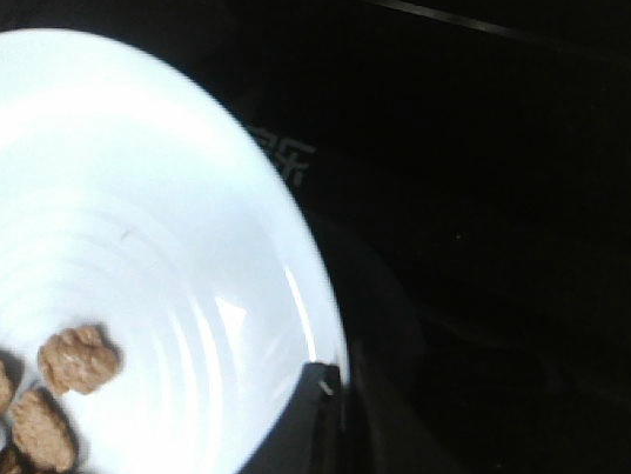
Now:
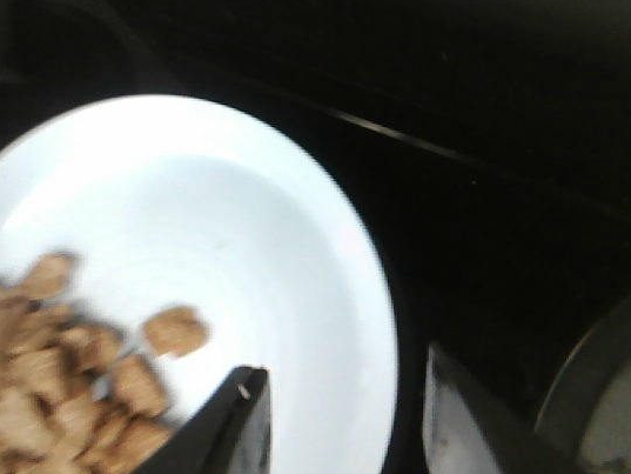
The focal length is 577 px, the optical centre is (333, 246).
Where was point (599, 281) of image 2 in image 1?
out of view
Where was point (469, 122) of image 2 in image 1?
out of view
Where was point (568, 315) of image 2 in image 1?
out of view
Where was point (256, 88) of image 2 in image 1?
out of view
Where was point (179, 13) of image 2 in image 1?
out of view
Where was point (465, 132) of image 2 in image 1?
out of view
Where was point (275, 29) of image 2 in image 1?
out of view
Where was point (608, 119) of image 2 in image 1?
out of view
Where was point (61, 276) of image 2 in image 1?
out of view
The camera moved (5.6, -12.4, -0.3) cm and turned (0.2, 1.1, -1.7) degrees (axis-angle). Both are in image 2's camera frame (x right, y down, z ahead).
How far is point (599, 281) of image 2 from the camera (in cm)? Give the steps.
Match in image 1: out of view, so can't triangulate
Depth by eye ≈ 18.4 cm
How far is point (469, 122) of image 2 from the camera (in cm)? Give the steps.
Match in image 1: out of view, so can't triangulate
Depth by eye ≈ 20.7 cm
